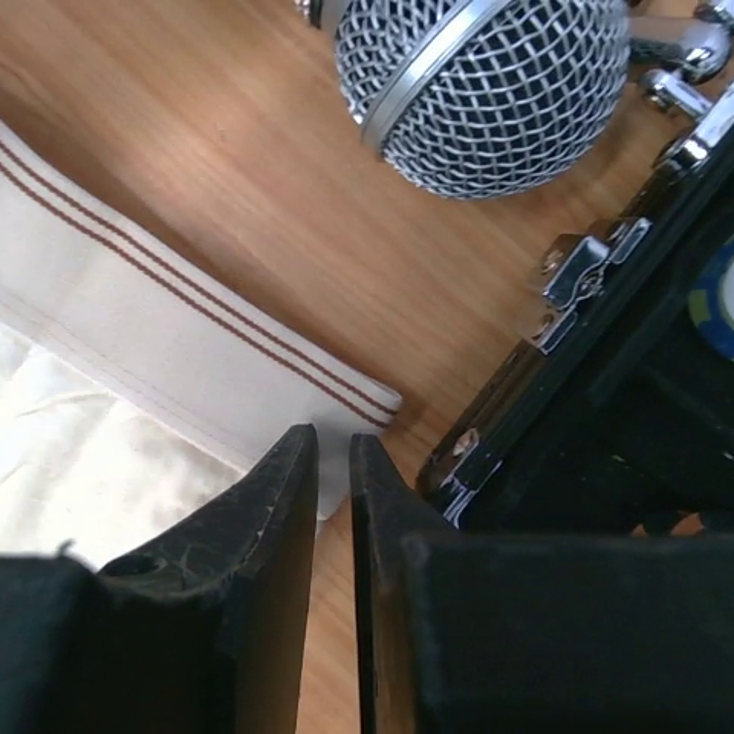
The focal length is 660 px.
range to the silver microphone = 10.1 cm
